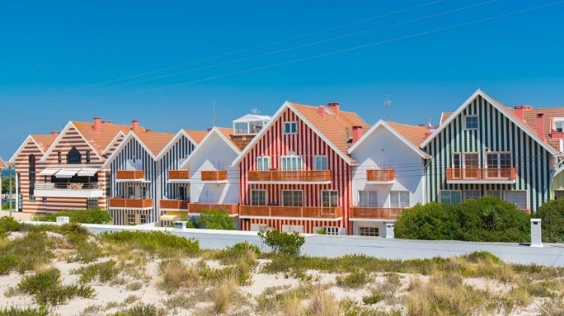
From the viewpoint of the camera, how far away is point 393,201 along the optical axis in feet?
117

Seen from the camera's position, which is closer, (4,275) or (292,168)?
(4,275)

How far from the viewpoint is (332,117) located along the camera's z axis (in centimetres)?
4100

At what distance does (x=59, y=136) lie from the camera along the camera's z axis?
48.2 metres

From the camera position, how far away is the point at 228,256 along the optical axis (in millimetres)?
23656

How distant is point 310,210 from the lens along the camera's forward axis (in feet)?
119

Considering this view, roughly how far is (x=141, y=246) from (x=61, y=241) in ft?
12.7

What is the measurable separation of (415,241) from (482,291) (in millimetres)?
11289

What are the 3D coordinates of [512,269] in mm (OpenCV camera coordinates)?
(7504, 3636, 20047)

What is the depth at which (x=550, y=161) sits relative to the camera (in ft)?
105

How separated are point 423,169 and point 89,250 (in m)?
19.0

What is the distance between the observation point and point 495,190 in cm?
3331

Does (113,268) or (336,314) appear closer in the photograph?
(336,314)

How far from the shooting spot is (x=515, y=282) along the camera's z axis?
17.8 meters

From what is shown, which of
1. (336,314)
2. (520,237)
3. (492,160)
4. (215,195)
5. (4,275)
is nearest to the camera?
(336,314)

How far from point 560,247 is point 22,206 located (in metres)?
43.8

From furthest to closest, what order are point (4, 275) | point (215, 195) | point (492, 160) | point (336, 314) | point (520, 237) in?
point (215, 195)
point (492, 160)
point (520, 237)
point (4, 275)
point (336, 314)

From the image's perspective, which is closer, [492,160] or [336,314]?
[336,314]

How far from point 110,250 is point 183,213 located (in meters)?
17.4

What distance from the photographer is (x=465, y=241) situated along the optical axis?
2878 centimetres

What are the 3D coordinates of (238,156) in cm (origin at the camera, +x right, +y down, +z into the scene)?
(-284, -12, 3969)

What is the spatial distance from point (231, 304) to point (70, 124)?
119ft

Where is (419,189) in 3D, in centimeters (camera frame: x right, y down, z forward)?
(781, 177, 3484)
